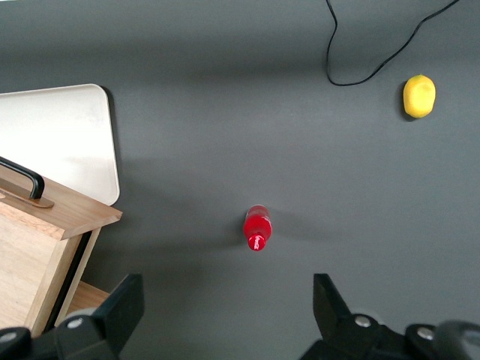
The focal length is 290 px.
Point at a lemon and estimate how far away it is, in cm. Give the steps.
Pixel: (418, 90)
Edge pixels: (419, 74), (419, 117)
Size in the image = 117 − 74 = 43 px
Physical size ≈ 8.3 cm
Depth = focal length × physical size / size in the image = 290 × 8.3 / 43 = 56.0 cm
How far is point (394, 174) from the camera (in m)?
0.610
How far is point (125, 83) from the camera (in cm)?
61.7
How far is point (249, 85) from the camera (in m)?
0.606
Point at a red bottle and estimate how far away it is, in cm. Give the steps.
Pixel: (257, 226)
Edge pixels: (244, 230), (270, 225)
Size in the image = √((270 − 244)² + (230 − 225)²) = 26 px
Physical size ≈ 4.7 cm
Depth = focal length × physical size / size in the image = 290 × 4.7 / 26 = 52.4 cm
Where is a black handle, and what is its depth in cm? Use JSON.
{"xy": [39, 184], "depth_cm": 37.7}
